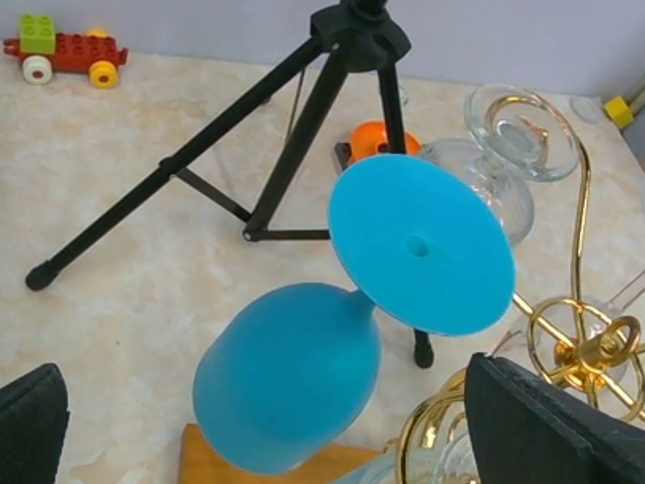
(1) Could you tell me how far apart the surface at (51,464) and the surface at (408,305) really are? Measure in millimetres.
Solution: 131 mm
(2) Estimate the real-world distance between the surface at (209,319) and the surface at (530,435). Measure in millimetres.
Solution: 502 mm
(3) Tell me the distance from the camera to the surface at (530,435). Measure in millimetres.
Solution: 114 mm
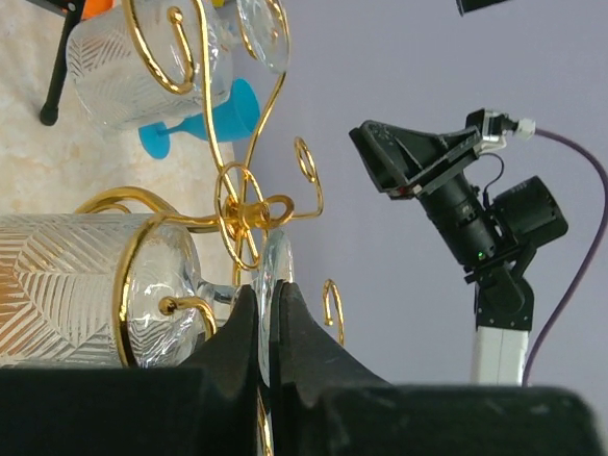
(4) Could you tell me how far apart the surface at (489,282) and the surface at (6,271) really are? Measure in millimetres.
Solution: 486 mm
(5) Estimate the real-world distance between the surface at (92,348) and the surface at (142,96). Measure in millimetres.
Solution: 166 mm
(6) Tell me the distance from the camera to the surface at (6,271). Measure in millimetres.
Solution: 145 mm
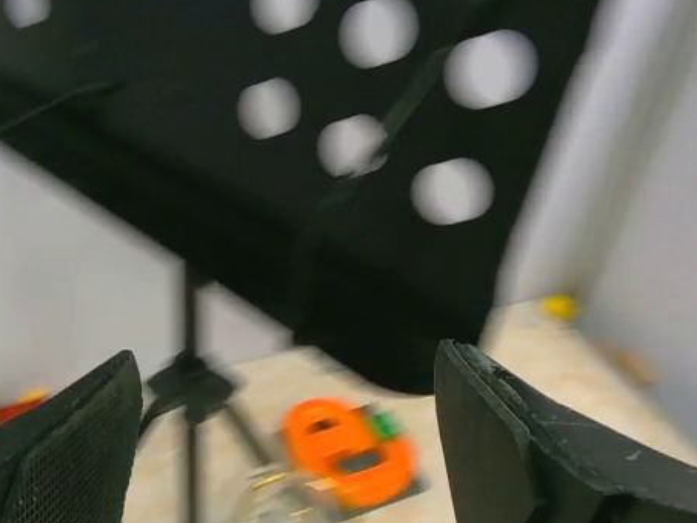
(7) Could you tell me how far apart the surface at (68,436) and the surface at (140,509) really are? Measure in millimetres.
Solution: 636 mm
(8) Estimate the real-world distance between the surface at (433,496) and the surface at (417,239). Measure in millimetres.
Solution: 554 mm
(9) Tell me the distance from the camera to the surface at (68,436). Measure in millimetres.
Solution: 95 mm
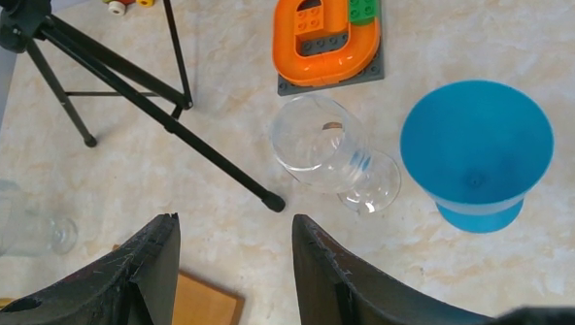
(10) Could you tell me how far apart the surface at (522,31) and the surface at (84,194) really are? Measure in millimetres.
Solution: 615 mm
(11) Estimate the real-world distance between the surface at (552,15) and the surface at (519,246). Measure in millimetres.
Solution: 226 mm
(12) Tell me the distance from the camera to the surface at (363,113). Measure in millimetres.
Solution: 482 mm
